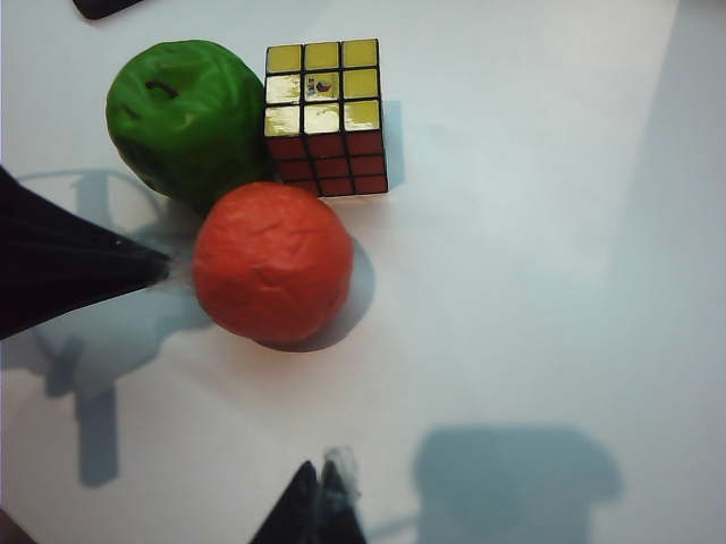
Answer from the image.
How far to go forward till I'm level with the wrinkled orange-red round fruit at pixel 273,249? ~119 mm
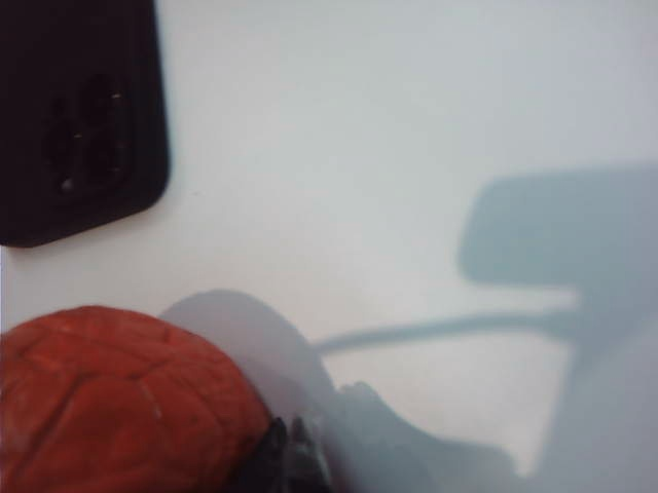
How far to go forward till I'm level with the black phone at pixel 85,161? ~75 mm
